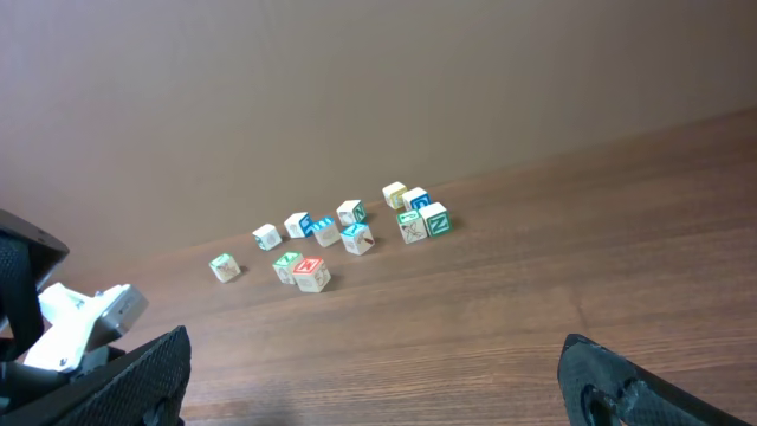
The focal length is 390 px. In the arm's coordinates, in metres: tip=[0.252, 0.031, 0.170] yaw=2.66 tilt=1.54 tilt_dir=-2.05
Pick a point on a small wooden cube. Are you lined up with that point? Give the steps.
Small wooden cube: pixel (311, 272)
Where the gripper would land if lowered vertically: below the image
Offset right in the image ≈ -0.133 m
Offset up in the image ≈ 0.305 m
Image right, in the arm's axes = (cos(yaw), sin(yaw)) = (cos(2.66), sin(2.66)) = (-0.886, 0.463)
Image up, in the arm's axes = (-sin(yaw), cos(yaw)) = (-0.463, -0.886)
Move = offset right · image right + offset up · image up = -0.133 · (-0.886, 0.463) + 0.305 · (-0.463, -0.886) = (-0.023, -0.332) m
Goal = tip + move = (0.252, 0.031) + (-0.023, -0.332) = (0.229, -0.301) m
Distance to move = √((-0.023)² + (-0.332)²) = 0.333 m
Lined up (within 0.02 m)? 0.333 ≥ 0.02, so no
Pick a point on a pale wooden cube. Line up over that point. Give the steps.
Pale wooden cube: pixel (356, 236)
Where the gripper would land if lowered vertically: below the image
Offset right in the image ≈ -0.079 m
Offset up in the image ≈ 0.364 m
Image right, in the arm's axes = (cos(yaw), sin(yaw)) = (cos(2.66), sin(2.66)) = (-0.886, 0.463)
Image up, in the arm's axes = (-sin(yaw), cos(yaw)) = (-0.463, -0.886)
Move = offset right · image right + offset up · image up = -0.079 · (-0.886, 0.463) + 0.364 · (-0.463, -0.886) = (-0.099, -0.359) m
Goal = tip + move = (0.252, 0.031) + (-0.099, -0.359) = (0.153, -0.328) m
Distance to move = √((-0.099)² + (-0.359)²) = 0.372 m
Lined up already (within 0.02 m)? 0.372 ≥ 0.02, so no
